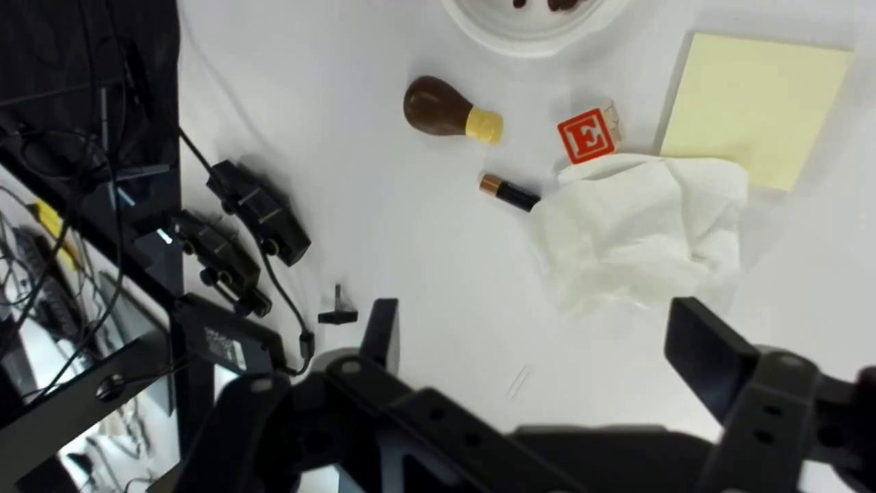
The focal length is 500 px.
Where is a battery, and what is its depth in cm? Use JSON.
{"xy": [510, 192], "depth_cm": 39.3}
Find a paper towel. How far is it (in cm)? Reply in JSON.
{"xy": [643, 236], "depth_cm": 35.1}
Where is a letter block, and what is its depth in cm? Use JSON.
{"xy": [587, 136], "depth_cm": 32.1}
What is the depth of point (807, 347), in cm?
34.3
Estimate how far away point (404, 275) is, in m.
0.511
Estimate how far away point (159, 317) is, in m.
0.826
